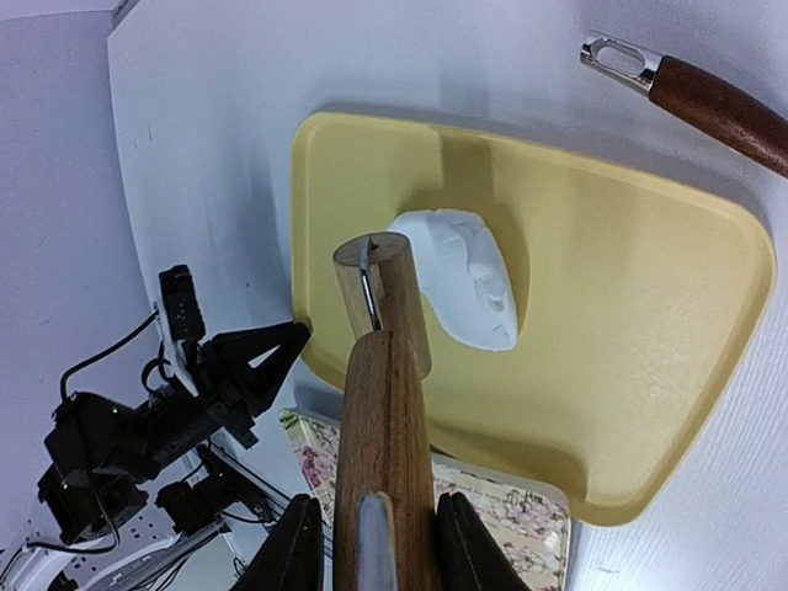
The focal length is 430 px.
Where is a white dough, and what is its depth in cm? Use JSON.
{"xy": [461, 270], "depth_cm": 22.1}
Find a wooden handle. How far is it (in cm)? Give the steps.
Pixel: (384, 448)
Endpoints: (339, 460), (430, 460)
Size in pixels = 430 - 339 = 91 px
Actual size ≈ 2.2 cm
Depth = focal length * actual size / size in pixels = 430 * 2.2 / 91 = 10.4 cm
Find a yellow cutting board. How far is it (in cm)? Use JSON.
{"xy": [642, 276], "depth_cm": 18.9}
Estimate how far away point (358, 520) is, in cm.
7.9
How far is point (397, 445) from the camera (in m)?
0.096
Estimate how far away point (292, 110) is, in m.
0.301
